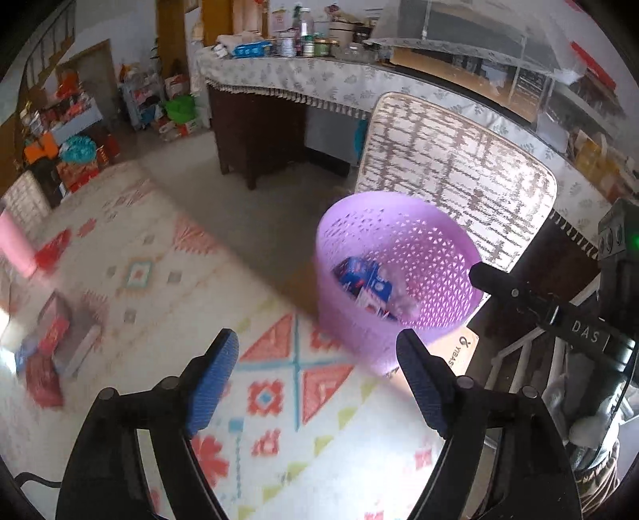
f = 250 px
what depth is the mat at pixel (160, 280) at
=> Roughly 24.1 cm
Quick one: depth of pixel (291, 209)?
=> Roughly 145.6 cm
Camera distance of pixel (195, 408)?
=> Roughly 6.4 cm
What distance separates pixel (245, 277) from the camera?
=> Roughly 25.2 cm
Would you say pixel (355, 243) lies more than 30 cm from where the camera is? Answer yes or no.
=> Yes
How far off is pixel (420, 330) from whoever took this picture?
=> Roughly 19.4 cm
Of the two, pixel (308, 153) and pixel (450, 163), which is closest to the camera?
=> Pixel (450, 163)
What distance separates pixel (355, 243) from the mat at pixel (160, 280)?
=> Roughly 28.6 cm
